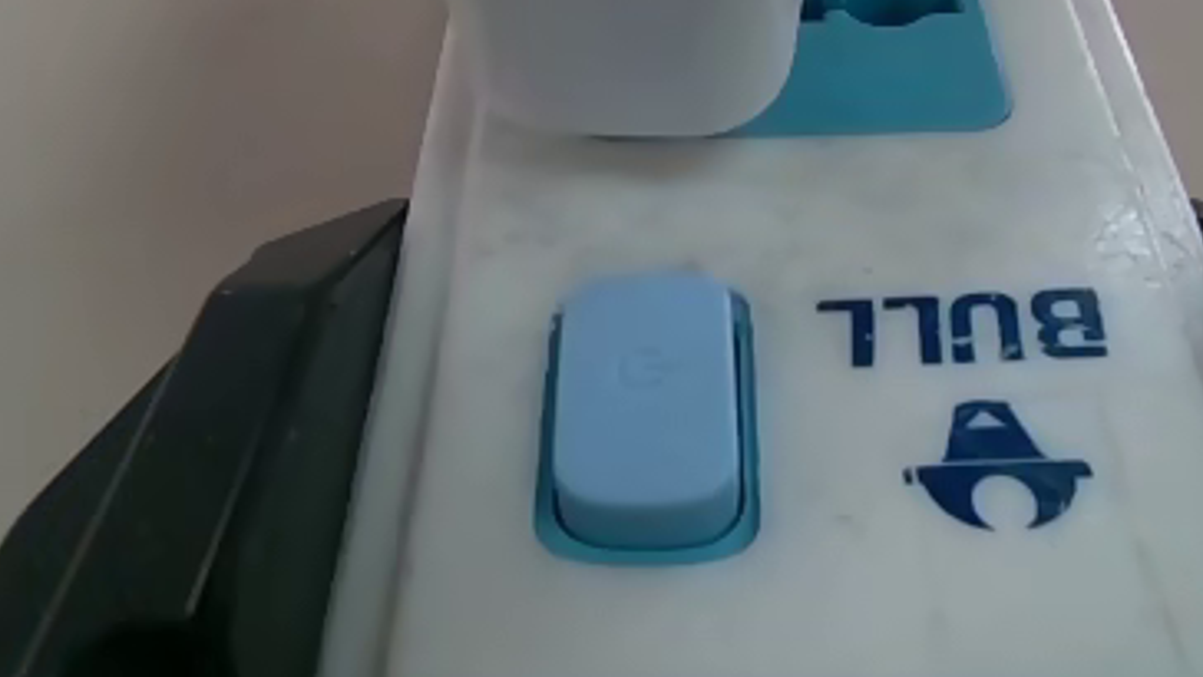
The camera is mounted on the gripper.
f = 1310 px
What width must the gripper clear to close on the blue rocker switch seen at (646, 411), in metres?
0.012 m.
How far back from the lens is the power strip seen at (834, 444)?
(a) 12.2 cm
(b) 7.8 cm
(b)
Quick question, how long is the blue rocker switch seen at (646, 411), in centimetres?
1.7 cm.
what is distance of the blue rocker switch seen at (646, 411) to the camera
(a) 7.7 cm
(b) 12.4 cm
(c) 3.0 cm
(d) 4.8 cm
(a)
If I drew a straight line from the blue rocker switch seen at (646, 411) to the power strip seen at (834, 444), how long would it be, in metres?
0.012 m.
